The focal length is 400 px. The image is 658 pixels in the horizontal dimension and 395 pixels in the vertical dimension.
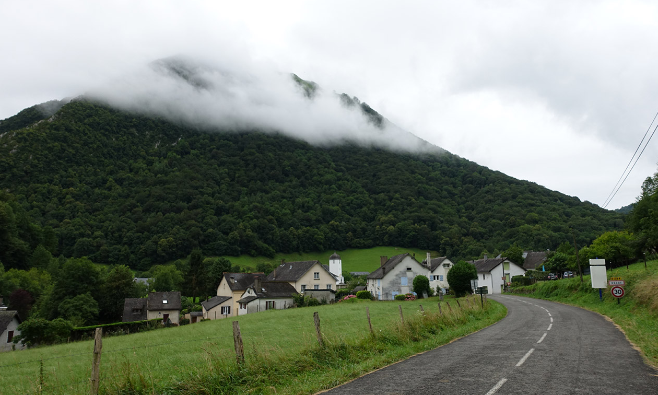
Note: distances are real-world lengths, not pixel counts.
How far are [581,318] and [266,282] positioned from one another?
48.3 metres

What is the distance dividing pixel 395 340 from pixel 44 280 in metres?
82.8

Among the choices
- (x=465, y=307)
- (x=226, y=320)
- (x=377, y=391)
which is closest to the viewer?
(x=377, y=391)

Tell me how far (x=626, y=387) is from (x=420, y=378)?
3.85 m

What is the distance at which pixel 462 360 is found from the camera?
10458 millimetres

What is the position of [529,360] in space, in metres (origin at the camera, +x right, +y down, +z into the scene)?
(5.11, 4.15, 10.16)

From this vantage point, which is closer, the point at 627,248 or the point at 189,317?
the point at 627,248

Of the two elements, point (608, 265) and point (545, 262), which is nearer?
point (608, 265)

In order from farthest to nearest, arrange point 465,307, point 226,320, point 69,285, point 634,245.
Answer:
point 69,285
point 226,320
point 634,245
point 465,307

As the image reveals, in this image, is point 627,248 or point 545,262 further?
point 545,262

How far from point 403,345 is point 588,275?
33.1 metres

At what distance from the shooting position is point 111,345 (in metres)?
27.5

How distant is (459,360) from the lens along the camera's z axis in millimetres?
10576

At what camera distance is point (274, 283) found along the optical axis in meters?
63.0

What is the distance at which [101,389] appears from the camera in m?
7.80

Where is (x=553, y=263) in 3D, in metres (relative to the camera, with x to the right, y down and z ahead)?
(33.54, 9.93, 59.68)

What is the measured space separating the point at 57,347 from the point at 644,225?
56.8 m

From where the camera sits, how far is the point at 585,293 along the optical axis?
1268 inches

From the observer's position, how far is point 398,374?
30.4 ft

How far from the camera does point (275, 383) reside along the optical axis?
906 cm

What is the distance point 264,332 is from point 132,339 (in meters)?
13.4

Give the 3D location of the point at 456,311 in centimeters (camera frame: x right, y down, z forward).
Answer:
(661, 592, 2067)

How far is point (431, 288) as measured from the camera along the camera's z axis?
5661cm
